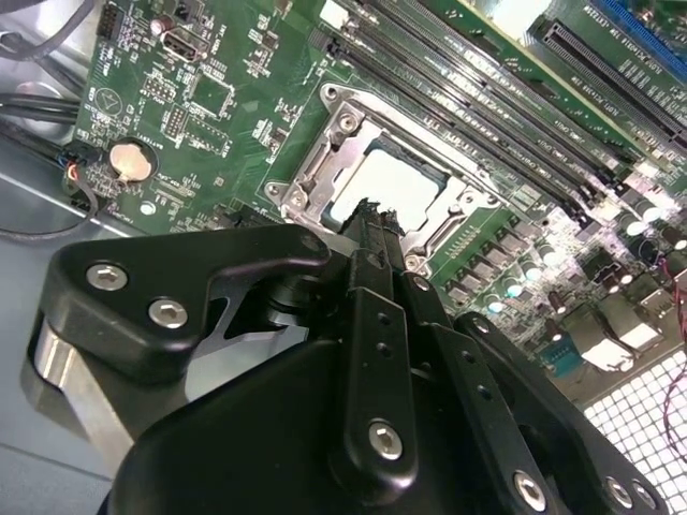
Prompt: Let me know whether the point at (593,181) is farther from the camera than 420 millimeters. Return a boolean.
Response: False

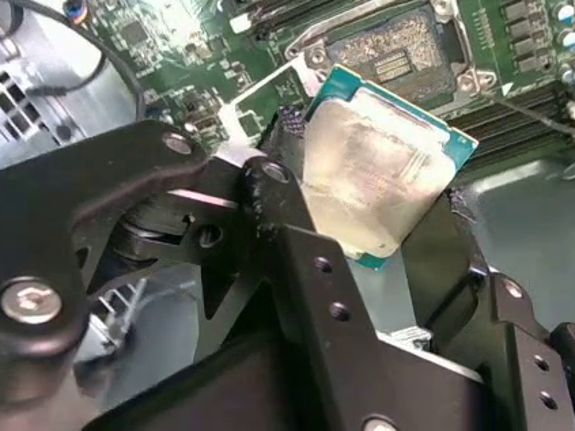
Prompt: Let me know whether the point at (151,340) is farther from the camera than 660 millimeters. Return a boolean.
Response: False

